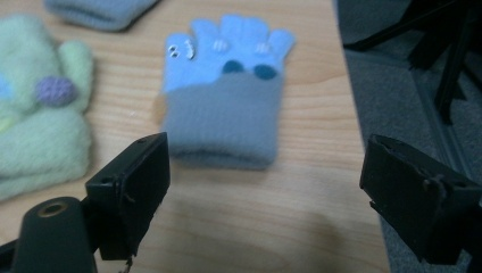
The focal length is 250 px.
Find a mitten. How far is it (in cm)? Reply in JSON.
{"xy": [225, 67], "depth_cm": 15.0}
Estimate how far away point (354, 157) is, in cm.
13.4
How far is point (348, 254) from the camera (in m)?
0.11
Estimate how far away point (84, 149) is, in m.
0.11
